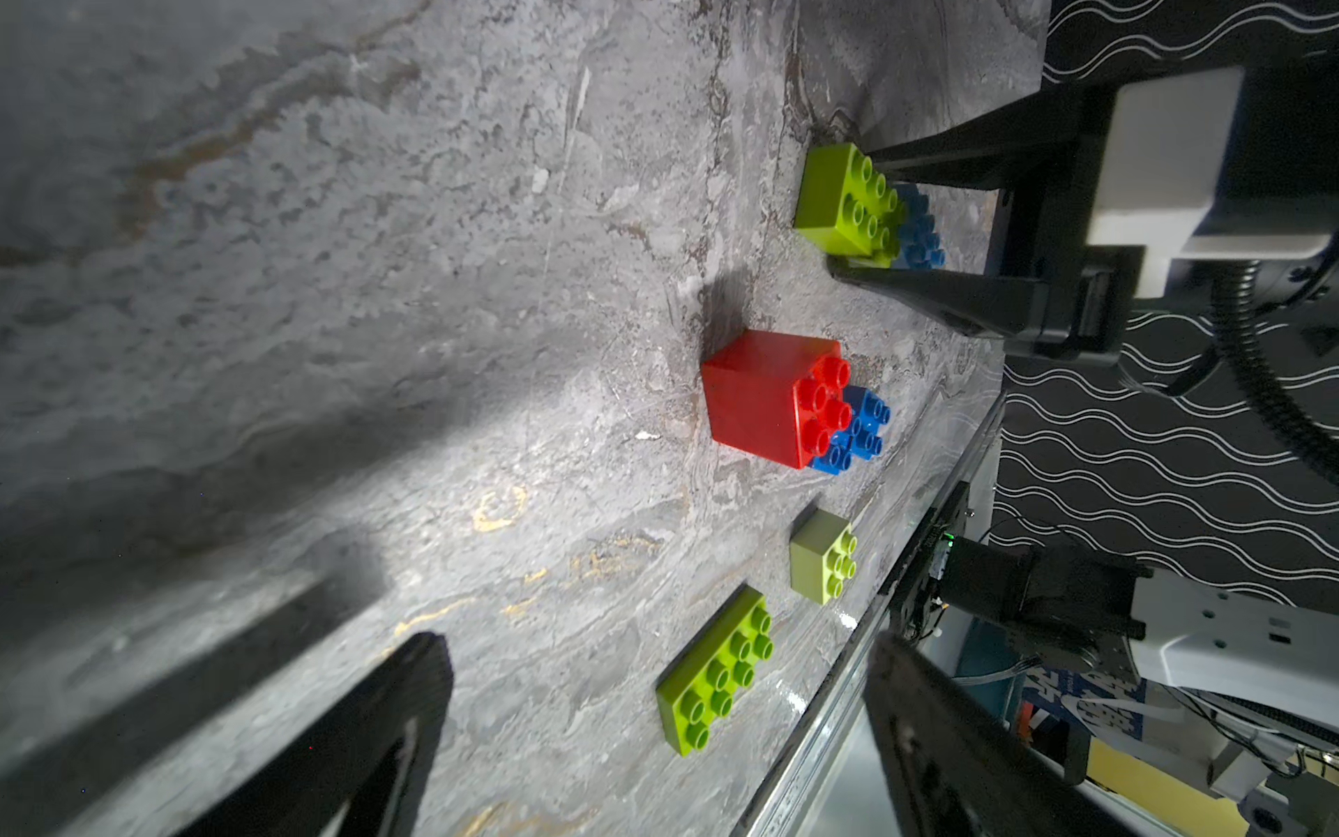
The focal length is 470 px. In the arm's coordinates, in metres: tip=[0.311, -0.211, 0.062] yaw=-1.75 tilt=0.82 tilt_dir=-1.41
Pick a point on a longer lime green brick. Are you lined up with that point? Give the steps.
Longer lime green brick: pixel (694, 692)
Spot straight below the gripper: (527, 557)
Error right in the image ≈ 0.064 m
Error up in the image ≈ -0.081 m
Image right, in the arm's axes = (cos(yaw), sin(yaw)) = (cos(-1.75), sin(-1.75)) = (-0.178, -0.984)
Image up, in the arm's axes = (-sin(yaw), cos(yaw)) = (0.984, -0.178)
Move = error right · image right + error up · image up = 0.064 · (-0.178, -0.984) + (-0.081) · (0.984, -0.178) = (-0.091, -0.049) m
New position = tip + move = (0.311, -0.211) + (-0.091, -0.049) = (0.220, -0.260) m
Length of the move = √((-0.091)² + (-0.049)²) = 0.103 m
Lined up (within 0.02 m)? 0.103 ≥ 0.02, so no
